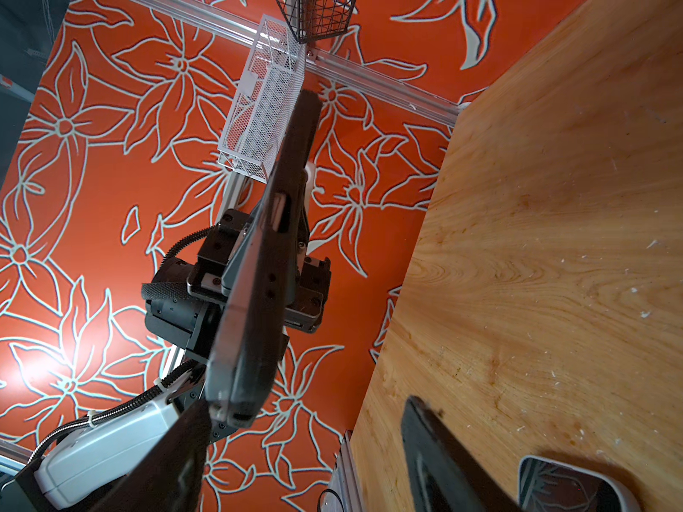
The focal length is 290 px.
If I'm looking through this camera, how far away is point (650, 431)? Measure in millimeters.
193
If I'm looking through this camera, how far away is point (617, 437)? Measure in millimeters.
206
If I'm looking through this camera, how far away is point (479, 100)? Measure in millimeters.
580
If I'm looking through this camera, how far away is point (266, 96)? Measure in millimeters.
564
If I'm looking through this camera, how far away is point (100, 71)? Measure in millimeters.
596
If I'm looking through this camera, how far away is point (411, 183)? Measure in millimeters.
702
